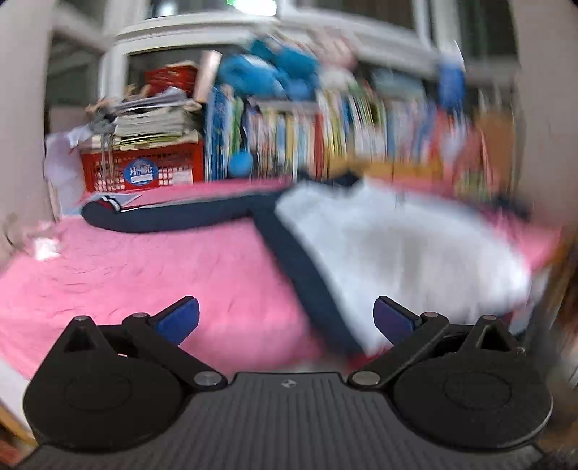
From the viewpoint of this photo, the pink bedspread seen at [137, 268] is 29.1 centimeters away.
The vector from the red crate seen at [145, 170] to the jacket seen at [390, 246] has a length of 61.1 centimeters.
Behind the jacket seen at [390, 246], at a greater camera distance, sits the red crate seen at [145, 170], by 25.6 centimeters.
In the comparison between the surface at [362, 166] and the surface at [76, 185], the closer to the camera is the surface at [76, 185].
